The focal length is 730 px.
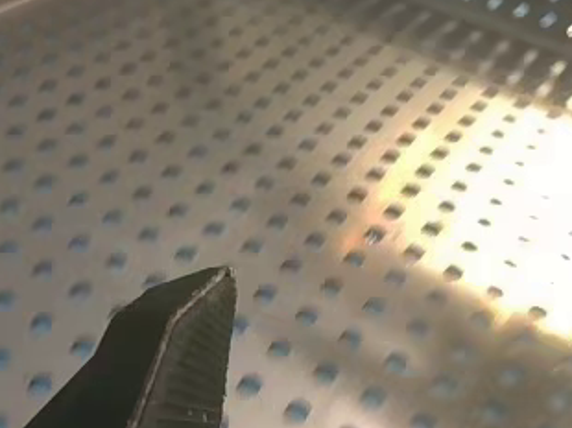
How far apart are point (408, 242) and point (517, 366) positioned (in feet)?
0.181

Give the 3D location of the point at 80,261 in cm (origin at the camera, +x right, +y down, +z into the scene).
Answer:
(-6.1, 1.4, 22.3)

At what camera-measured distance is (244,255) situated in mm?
230

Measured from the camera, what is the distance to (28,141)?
264 millimetres

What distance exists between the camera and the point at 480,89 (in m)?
0.317

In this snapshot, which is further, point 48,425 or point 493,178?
point 493,178

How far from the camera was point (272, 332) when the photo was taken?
20.8 centimetres

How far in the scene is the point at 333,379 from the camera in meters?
0.197

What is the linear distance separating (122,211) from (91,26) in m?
0.124

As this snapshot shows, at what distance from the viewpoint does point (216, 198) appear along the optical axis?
0.249 meters

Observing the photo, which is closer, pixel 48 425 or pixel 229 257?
pixel 48 425

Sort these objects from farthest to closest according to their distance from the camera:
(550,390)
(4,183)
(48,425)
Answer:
(4,183) > (550,390) > (48,425)

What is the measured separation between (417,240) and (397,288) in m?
0.024

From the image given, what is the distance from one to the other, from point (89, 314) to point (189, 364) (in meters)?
0.133

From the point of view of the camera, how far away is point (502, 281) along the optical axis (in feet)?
0.755

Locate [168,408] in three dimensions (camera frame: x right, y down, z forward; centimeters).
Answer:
(-1.2, 2.0, 7.5)

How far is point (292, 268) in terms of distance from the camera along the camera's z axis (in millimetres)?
227

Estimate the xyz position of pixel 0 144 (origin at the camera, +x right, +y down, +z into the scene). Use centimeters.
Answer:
(-9.9, -2.4, 26.0)

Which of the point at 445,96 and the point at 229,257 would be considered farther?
the point at 445,96

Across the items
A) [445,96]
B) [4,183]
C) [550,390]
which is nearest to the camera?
[550,390]

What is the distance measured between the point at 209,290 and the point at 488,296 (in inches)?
5.96

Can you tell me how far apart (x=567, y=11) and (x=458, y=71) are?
0.067 m

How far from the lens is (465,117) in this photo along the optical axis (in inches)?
11.86
